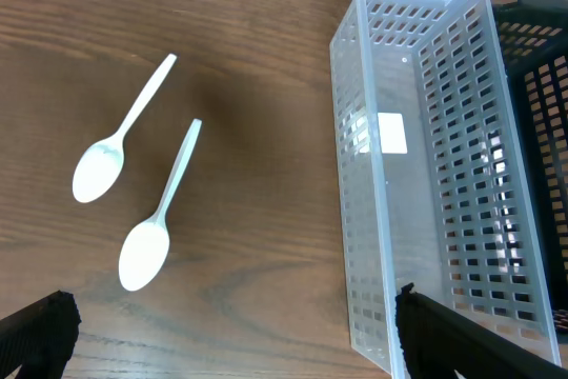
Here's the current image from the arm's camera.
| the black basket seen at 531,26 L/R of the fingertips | Right. |
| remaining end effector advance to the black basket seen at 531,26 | 31.2 cm. |
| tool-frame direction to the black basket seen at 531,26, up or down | Up. |
